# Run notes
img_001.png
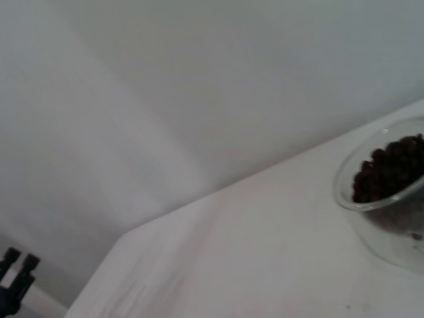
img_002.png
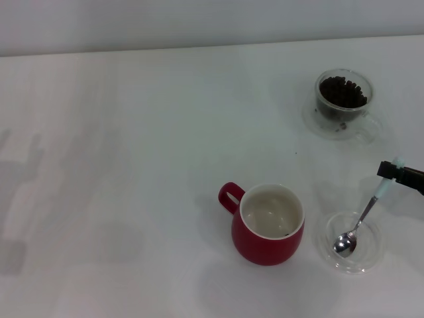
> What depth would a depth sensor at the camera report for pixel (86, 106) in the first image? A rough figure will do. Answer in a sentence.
The depth of pixel (86, 106) in the first image is 0.72 m.
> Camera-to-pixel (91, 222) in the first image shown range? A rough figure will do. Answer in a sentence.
The z-distance from the camera to pixel (91, 222) in the first image shown is 1.01 m.
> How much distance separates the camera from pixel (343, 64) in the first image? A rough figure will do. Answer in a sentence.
Measured from the camera, pixel (343, 64) in the first image is 0.50 m away.
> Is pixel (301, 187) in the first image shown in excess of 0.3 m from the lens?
yes
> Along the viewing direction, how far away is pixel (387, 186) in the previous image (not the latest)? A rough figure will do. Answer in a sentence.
Pixel (387, 186) in the previous image (not the latest) has a depth from the camera of 0.29 m.
